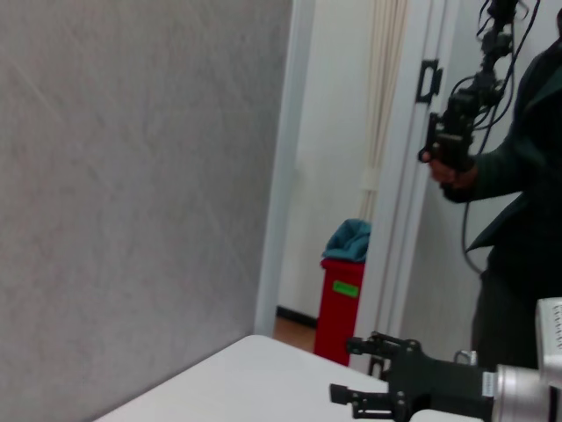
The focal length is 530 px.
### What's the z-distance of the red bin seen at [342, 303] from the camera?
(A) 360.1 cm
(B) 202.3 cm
(B) 202.3 cm

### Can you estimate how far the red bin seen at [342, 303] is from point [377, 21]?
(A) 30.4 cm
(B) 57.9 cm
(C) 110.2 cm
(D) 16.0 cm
(C) 110.2 cm

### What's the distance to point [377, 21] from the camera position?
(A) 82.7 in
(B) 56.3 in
(A) 82.7 in

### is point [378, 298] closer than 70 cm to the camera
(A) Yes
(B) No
(B) No

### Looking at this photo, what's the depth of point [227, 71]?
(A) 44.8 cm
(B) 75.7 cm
(B) 75.7 cm

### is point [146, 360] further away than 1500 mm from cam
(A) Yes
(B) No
(B) No

